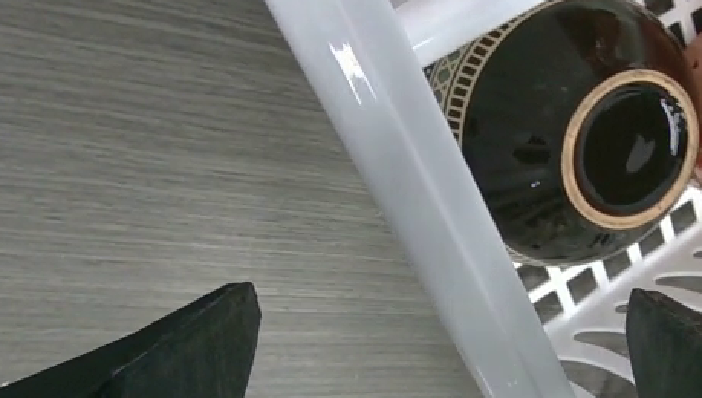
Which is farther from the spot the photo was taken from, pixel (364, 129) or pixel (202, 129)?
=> Given pixel (364, 129) and pixel (202, 129), the farther one from the lens is pixel (202, 129).
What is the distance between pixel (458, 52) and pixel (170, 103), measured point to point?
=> Measured point to point, pixel (458, 52) and pixel (170, 103) are 4.0 in apart.
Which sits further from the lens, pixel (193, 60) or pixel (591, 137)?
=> Between pixel (591, 137) and pixel (193, 60), the one lying at greater depth is pixel (193, 60).
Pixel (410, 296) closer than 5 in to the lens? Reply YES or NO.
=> NO
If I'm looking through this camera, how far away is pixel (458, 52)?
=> Judging by eye, pixel (458, 52) is 8.9 in from the camera.
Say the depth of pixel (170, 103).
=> Pixel (170, 103) appears at a camera distance of 9.5 in.
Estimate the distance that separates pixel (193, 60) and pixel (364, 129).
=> Between pixel (193, 60) and pixel (364, 129), the distance is 5.7 in.
